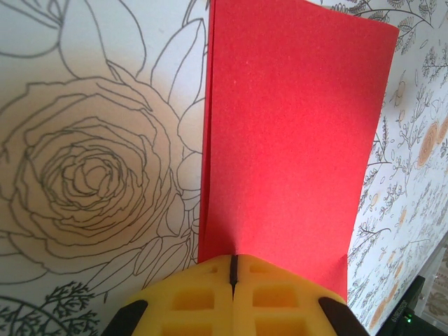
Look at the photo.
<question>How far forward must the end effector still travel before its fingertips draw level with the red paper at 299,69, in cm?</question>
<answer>2.2 cm</answer>
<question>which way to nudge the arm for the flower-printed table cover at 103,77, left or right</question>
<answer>left</answer>
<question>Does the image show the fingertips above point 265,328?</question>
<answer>yes</answer>
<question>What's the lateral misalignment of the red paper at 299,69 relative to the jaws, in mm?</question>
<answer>right by 21 mm</answer>
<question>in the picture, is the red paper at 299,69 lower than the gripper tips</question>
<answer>no</answer>
